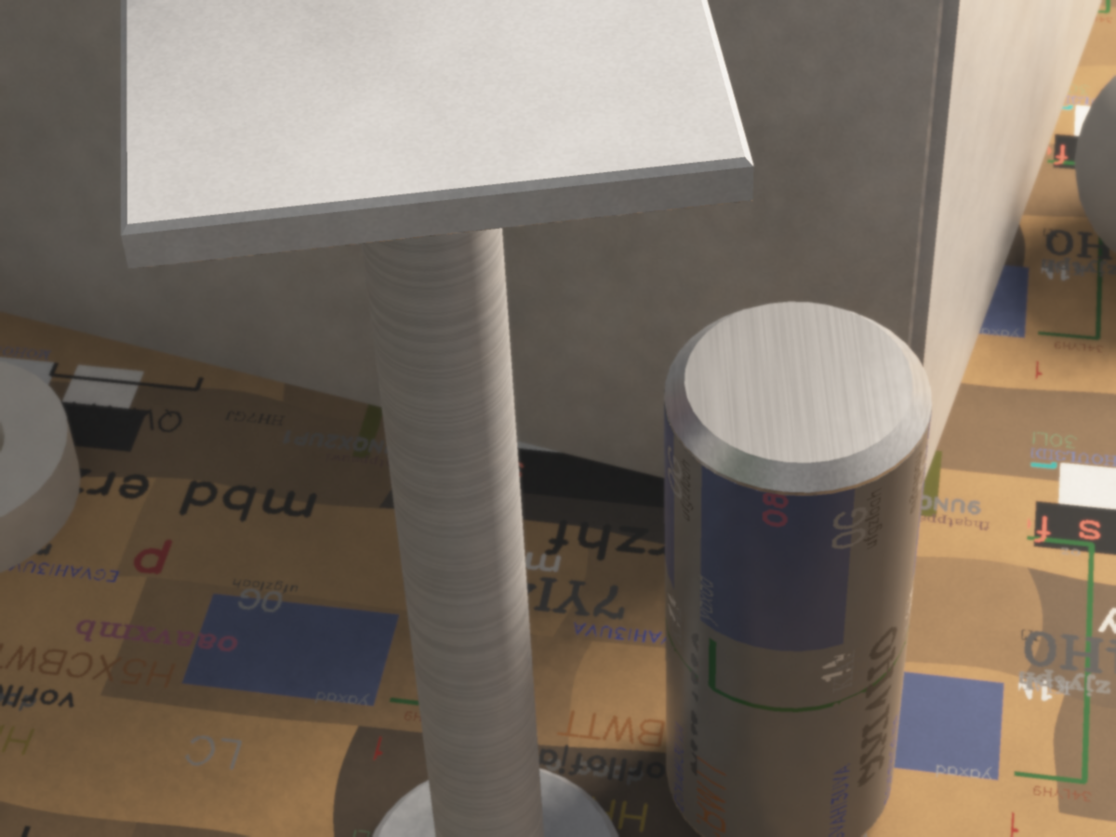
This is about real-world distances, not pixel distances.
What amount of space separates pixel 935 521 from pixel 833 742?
0.122 metres

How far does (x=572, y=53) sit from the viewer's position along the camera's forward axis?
1.143ft

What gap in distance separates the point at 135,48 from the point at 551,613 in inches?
11.41

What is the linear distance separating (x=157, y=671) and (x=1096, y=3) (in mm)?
372

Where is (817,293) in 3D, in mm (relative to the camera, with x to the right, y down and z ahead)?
(62, -30, 581)

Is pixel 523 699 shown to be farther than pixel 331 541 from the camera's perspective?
No

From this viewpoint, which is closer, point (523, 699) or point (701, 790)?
point (523, 699)

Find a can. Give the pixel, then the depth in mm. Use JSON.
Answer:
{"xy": [790, 567], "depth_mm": 484}

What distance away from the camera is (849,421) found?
0.475m

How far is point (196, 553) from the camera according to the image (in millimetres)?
636

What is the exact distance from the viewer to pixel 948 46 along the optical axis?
52.3 cm

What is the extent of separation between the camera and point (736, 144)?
13.12 inches

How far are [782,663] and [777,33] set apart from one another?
13.7 centimetres

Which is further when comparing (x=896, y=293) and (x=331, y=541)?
(x=331, y=541)

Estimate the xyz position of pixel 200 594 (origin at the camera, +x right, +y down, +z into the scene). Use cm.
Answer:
(-9.2, 4.5, 62.6)

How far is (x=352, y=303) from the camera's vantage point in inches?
25.38

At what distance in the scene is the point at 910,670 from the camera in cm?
60.0

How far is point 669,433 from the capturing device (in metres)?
0.485
